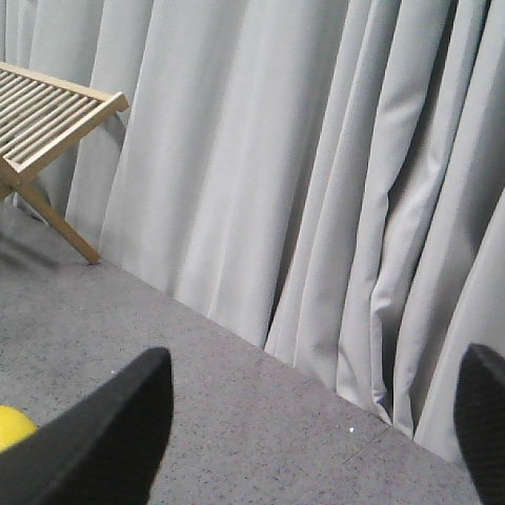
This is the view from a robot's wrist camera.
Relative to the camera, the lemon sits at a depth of 326 mm.
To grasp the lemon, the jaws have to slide left.
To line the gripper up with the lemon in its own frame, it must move 152 mm down.
